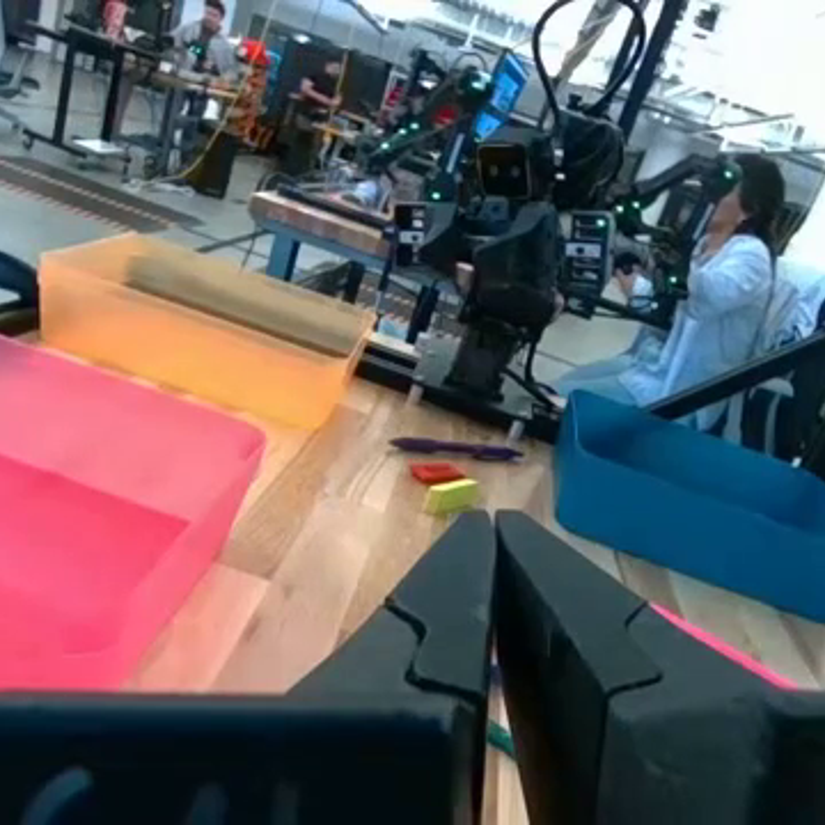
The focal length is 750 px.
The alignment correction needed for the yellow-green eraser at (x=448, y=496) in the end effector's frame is 3 mm to the left and 184 mm down.
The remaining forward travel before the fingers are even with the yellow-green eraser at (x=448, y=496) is 397 mm.
